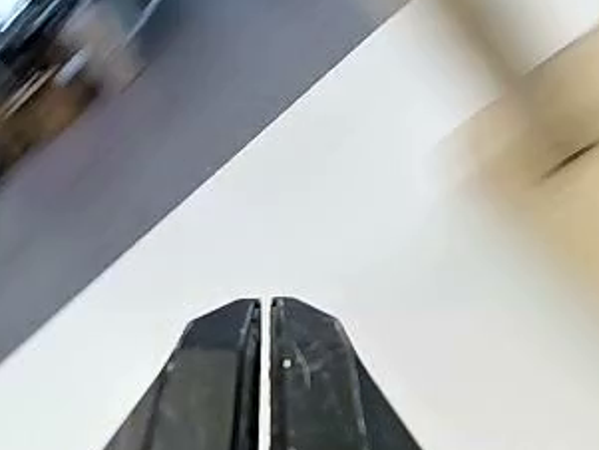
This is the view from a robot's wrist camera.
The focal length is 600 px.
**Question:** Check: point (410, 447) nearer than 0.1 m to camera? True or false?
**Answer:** True

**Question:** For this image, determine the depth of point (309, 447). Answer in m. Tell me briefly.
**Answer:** The camera sees point (309, 447) at a depth of 0.060 m.

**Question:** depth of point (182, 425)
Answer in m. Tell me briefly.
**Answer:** The estimated depth of point (182, 425) from the camera is 0.062 m.

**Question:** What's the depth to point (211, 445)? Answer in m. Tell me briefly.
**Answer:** The depth of point (211, 445) is 0.060 m.

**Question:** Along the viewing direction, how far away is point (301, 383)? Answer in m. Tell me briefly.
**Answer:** From the viewpoint of this photo, point (301, 383) is 0.068 m away.

